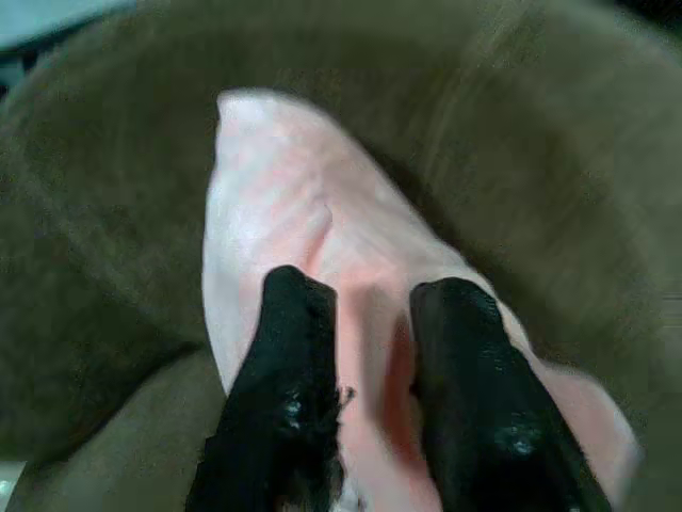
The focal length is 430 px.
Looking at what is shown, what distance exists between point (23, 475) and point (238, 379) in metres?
0.711

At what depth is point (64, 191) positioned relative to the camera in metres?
0.438

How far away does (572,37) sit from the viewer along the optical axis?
242 mm

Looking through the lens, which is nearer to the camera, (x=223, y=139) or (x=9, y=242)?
(x=223, y=139)

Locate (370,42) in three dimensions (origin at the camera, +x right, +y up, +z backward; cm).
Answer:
(1.8, 14.1, -28.8)

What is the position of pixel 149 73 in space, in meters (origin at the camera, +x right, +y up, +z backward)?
(-0.170, 0.157, -0.376)

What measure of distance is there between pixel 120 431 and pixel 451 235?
0.529m

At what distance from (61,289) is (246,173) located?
36.3 cm

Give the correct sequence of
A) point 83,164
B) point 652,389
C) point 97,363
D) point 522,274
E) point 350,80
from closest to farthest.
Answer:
1. point 652,389
2. point 522,274
3. point 350,80
4. point 83,164
5. point 97,363

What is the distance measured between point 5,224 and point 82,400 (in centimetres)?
24.7

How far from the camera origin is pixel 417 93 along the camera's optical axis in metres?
0.275

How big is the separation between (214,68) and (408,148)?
18.0cm

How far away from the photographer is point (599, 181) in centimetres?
21.4

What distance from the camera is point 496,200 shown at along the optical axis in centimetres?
25.0

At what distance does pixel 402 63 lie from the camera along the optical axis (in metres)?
0.278

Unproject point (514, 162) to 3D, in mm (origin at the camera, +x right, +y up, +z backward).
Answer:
(95, 50, -241)

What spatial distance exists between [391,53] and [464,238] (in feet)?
0.423

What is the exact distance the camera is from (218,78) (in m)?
0.349

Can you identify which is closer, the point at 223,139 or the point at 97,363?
the point at 223,139

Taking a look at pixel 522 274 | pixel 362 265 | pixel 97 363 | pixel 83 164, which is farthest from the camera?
pixel 97 363

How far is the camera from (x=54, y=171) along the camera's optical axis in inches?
17.01

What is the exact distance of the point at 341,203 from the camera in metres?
0.202

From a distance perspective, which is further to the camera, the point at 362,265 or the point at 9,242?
the point at 9,242
